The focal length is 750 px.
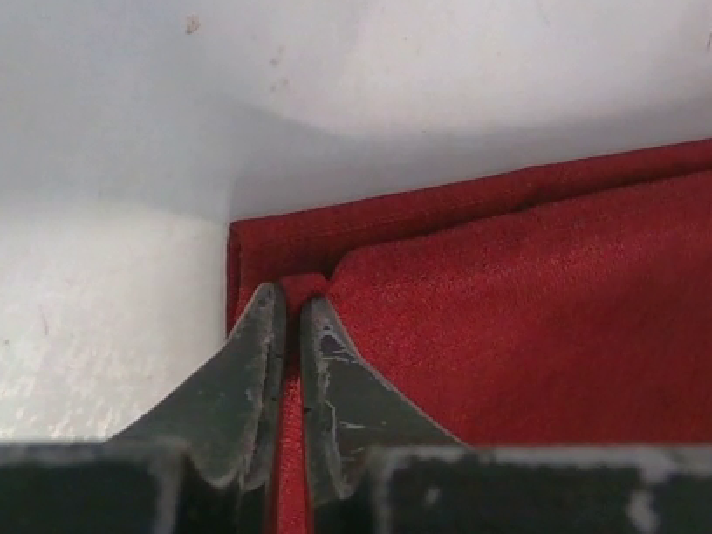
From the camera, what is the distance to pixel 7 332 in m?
0.139

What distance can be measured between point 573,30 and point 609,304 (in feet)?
0.252

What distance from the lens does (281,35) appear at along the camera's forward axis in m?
0.143

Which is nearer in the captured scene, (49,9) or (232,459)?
(232,459)

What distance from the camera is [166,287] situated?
155 millimetres

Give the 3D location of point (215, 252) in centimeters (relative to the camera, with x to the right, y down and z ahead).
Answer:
(-3.0, -0.3, 15.8)

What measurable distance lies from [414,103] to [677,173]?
0.323 ft

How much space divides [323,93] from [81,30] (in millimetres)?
51

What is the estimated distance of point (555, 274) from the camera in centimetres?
19.4

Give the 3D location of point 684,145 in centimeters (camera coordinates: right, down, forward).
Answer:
(9.8, -3.7, 22.8)

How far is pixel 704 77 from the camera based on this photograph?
0.736ft

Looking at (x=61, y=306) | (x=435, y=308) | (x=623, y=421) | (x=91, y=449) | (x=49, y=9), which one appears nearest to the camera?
(x=91, y=449)

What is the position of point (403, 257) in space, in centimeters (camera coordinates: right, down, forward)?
(1.0, -0.2, 16.9)

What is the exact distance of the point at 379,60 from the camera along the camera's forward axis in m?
0.158

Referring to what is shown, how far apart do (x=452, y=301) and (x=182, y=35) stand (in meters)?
0.087

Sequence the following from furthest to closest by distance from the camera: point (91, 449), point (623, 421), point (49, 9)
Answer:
point (623, 421) > point (49, 9) > point (91, 449)

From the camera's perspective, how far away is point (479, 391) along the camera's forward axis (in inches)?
8.08

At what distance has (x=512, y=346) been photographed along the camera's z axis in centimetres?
20.3

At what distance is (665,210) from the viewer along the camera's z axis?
208mm

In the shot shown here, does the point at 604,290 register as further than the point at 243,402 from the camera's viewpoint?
Yes

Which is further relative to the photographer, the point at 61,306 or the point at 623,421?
the point at 623,421

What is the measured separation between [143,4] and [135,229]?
0.142ft
